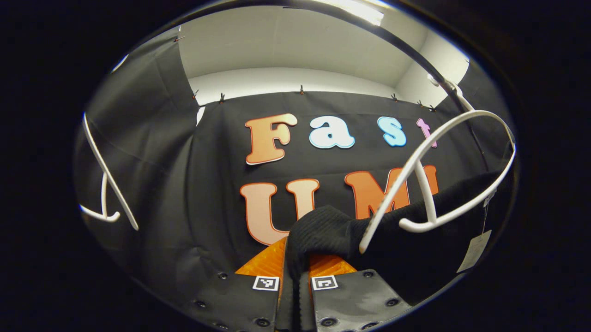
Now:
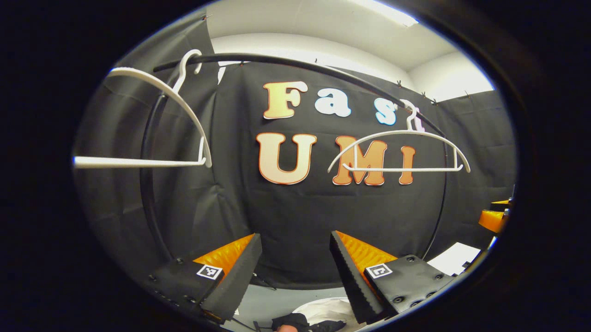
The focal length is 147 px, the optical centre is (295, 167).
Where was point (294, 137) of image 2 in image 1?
[289, 185]
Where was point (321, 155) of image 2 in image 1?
[328, 203]
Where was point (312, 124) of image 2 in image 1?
[310, 164]
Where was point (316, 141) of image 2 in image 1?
[319, 186]
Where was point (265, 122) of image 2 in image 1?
[250, 170]
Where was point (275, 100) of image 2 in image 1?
[260, 140]
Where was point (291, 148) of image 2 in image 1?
[287, 200]
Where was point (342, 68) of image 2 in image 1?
[332, 91]
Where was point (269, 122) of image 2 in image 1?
[255, 169]
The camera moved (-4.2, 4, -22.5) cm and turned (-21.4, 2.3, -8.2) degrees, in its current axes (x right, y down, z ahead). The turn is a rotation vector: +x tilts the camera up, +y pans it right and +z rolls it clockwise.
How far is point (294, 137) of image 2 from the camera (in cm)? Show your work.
Match in image 1: (289, 185)
Lens distortion: small
Corrected for the turn = (289, 185) rotated by (21.4, -2.3, 8.2) degrees = (284, 128)
Shift in x = 284 - 294 = -10 px
Pixels from centre = 284 - 295 = -11 px
Depth = (focal length · move right - pixels from centre · move ahead) / shift = (147 · (-4.2) - (-11) · (-22.5)) / (-10) = (-617.4 - 247.5) / (-10) = -864.9 / (-10) = 86.5 cm
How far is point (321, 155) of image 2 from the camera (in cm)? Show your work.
Match in image 1: (328, 203)
Lens distortion: too large to triangulate
Depth ≈ 86.5 cm
